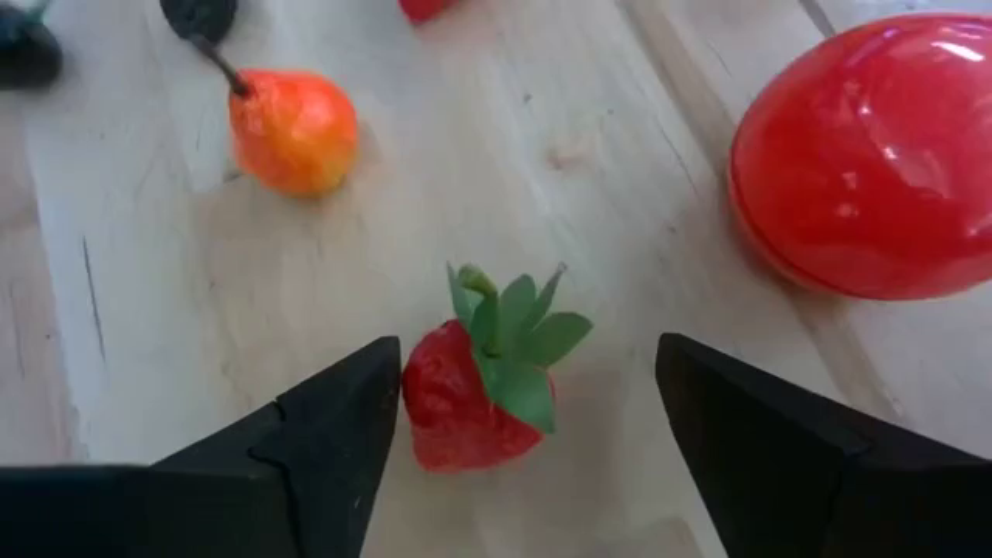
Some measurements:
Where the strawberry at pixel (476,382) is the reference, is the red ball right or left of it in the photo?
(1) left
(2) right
2
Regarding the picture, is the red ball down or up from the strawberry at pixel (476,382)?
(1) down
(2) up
2
